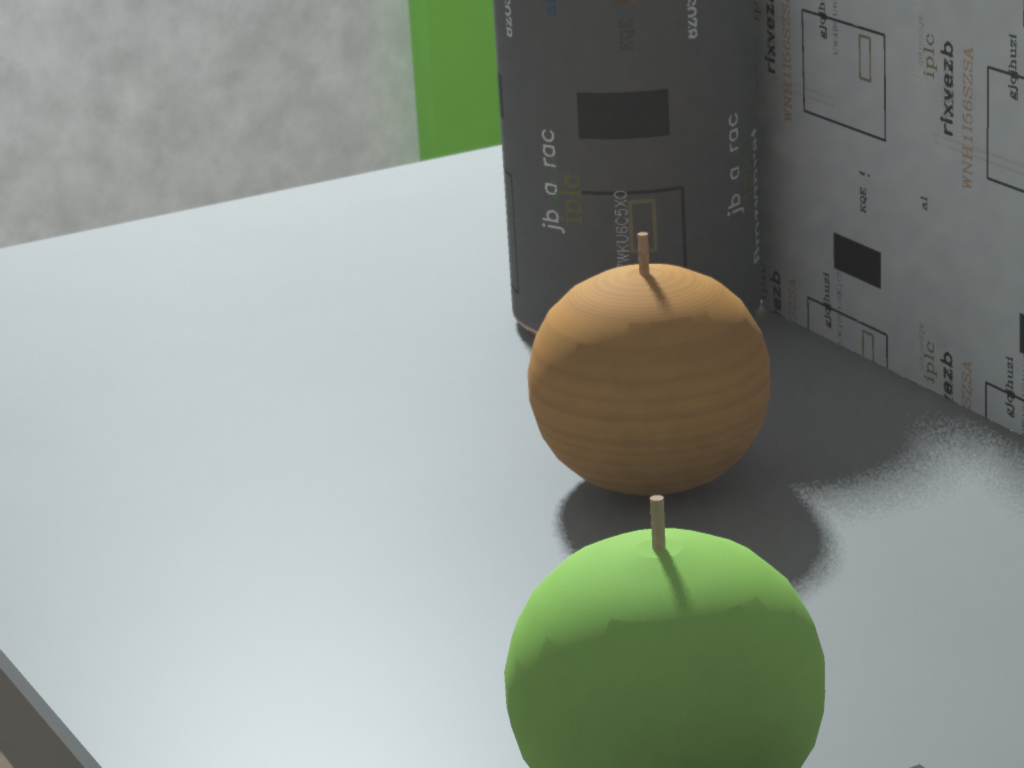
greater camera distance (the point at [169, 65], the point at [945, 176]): The point at [169, 65].
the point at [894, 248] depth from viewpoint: 69 cm.
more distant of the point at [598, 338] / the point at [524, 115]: The point at [524, 115].
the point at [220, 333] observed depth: 77 cm.
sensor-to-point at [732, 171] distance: 72 cm.
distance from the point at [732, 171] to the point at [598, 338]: 13 cm.
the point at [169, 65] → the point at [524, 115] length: 277 cm.
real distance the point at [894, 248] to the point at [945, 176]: 3 cm.
